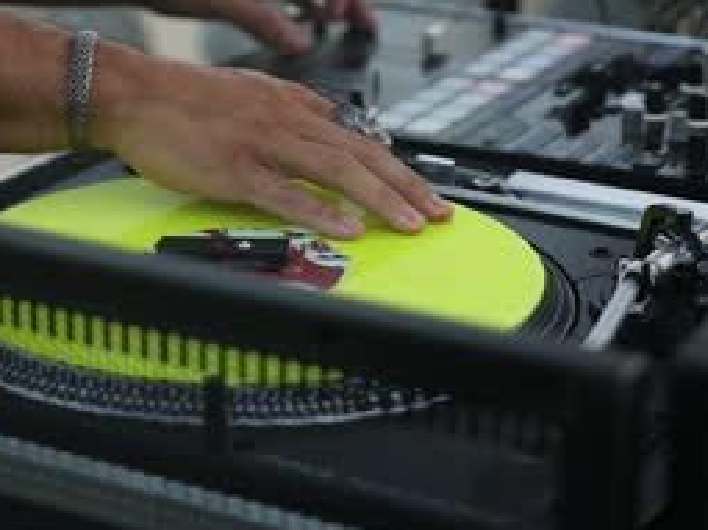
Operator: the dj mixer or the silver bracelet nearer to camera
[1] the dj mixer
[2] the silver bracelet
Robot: 2
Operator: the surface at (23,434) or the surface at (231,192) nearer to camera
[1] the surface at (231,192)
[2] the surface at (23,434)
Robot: 2
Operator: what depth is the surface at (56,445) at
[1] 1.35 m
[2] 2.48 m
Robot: 1
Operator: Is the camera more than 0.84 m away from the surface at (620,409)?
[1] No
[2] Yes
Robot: 2
